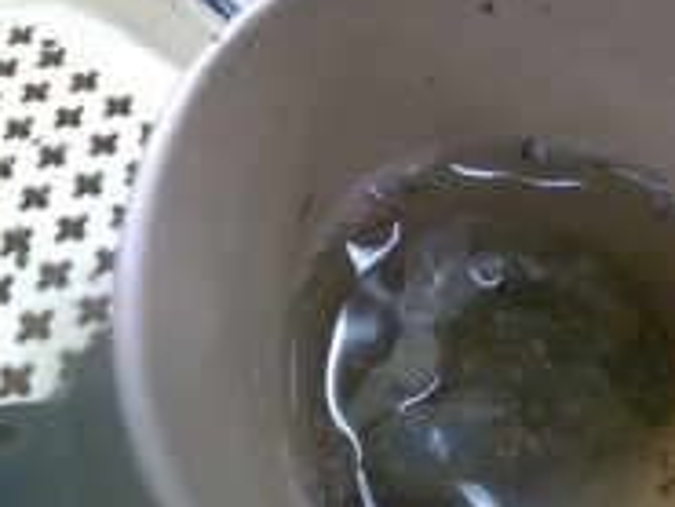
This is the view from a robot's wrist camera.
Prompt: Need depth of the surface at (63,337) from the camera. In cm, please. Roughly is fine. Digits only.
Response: 16

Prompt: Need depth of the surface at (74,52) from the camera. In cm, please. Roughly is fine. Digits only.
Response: 20

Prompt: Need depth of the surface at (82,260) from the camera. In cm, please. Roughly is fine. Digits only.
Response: 17

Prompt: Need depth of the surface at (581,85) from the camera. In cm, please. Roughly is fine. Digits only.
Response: 12

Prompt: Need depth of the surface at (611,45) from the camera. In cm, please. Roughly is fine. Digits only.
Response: 11

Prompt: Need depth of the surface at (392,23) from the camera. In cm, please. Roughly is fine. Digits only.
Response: 11

